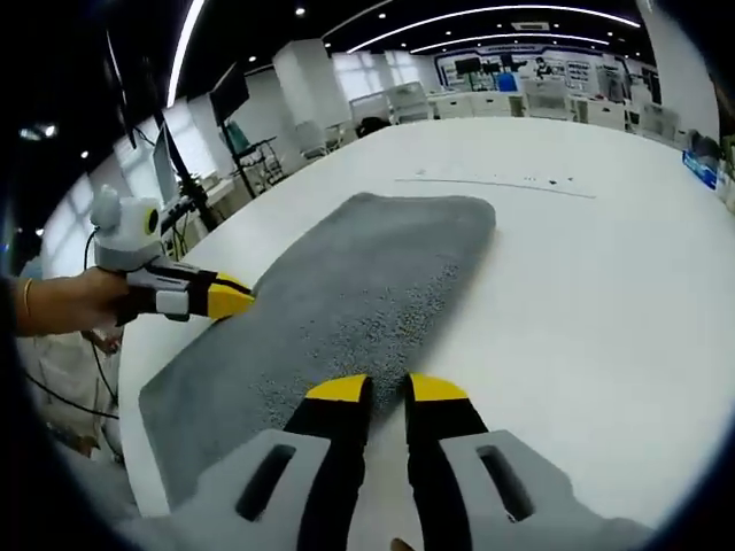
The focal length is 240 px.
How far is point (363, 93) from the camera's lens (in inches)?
171.10

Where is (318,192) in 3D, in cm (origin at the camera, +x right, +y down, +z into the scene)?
(-11.7, -14.3, 43.7)

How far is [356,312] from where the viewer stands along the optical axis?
15.2 cm

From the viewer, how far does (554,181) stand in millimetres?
240

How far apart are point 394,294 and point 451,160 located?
12.60 inches

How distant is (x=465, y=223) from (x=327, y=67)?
4.95m

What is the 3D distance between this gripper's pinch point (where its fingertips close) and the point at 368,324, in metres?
0.03

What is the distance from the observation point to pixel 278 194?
547 mm

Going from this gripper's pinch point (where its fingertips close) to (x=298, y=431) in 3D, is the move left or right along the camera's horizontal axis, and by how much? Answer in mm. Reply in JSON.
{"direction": "left", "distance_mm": 38}

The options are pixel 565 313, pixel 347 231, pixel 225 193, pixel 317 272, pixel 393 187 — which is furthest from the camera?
pixel 225 193

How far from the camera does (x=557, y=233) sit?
175 mm

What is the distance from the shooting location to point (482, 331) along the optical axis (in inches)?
5.36

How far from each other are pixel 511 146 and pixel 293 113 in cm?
451.1

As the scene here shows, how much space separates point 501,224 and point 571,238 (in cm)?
7.1

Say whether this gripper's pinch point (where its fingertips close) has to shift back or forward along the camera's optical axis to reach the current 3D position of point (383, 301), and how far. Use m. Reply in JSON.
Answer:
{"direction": "forward", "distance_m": 0.025}

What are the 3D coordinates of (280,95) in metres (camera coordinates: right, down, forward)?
(-2.004, -3.455, 3.697)

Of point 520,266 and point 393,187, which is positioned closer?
point 520,266

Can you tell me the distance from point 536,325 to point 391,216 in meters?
0.16

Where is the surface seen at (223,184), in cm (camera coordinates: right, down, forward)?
(-150.0, -79.7, 187.7)

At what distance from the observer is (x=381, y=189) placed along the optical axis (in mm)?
350

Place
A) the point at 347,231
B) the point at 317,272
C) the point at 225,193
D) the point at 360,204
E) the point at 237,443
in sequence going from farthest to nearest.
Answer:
1. the point at 225,193
2. the point at 360,204
3. the point at 347,231
4. the point at 317,272
5. the point at 237,443

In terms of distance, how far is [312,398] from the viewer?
8.2 centimetres

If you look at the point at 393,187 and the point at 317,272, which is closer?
the point at 317,272

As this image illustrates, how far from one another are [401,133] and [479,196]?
22.55 inches

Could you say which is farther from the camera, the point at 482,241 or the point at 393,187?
the point at 393,187

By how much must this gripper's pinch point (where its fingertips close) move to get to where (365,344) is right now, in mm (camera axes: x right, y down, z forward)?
(-20, -12, 5)

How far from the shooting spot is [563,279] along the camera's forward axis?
0.459 feet
